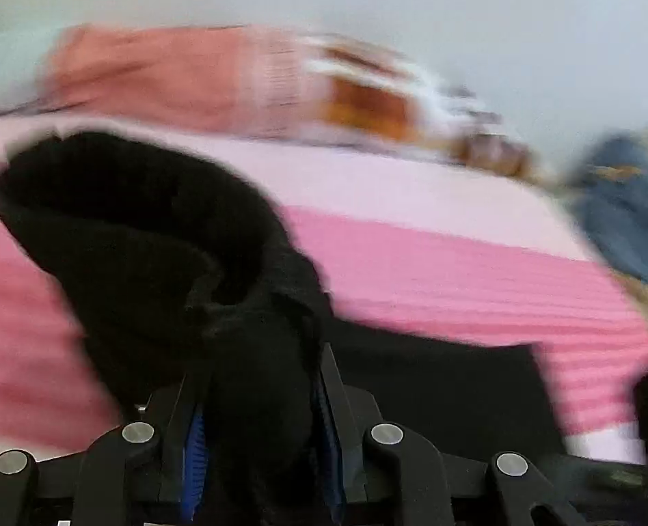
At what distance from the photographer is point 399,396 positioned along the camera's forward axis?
0.309m

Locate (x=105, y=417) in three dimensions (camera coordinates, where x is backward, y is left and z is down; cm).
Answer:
(-23.3, 13.7, 10.3)

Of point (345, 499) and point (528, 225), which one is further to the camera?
point (528, 225)

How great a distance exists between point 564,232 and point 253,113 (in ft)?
1.914

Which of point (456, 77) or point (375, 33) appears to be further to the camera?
point (456, 77)

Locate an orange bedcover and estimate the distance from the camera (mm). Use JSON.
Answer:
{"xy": [191, 82], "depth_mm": 502}

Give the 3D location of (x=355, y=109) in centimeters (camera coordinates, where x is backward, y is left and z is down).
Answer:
(-57.6, -5.0, -21.8)

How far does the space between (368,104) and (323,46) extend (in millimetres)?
110

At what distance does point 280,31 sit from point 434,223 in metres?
0.363

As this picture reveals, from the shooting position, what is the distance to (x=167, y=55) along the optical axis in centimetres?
48.7

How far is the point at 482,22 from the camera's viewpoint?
2.178ft

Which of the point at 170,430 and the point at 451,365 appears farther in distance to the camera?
the point at 451,365

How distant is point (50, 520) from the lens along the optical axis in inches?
2.27

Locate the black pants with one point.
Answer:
[150,246]

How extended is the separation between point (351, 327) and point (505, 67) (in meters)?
0.697

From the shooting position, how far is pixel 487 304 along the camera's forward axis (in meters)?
0.454

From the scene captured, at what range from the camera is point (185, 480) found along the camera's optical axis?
0.069 meters

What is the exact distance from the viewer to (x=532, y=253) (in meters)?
0.583

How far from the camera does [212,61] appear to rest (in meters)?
0.511
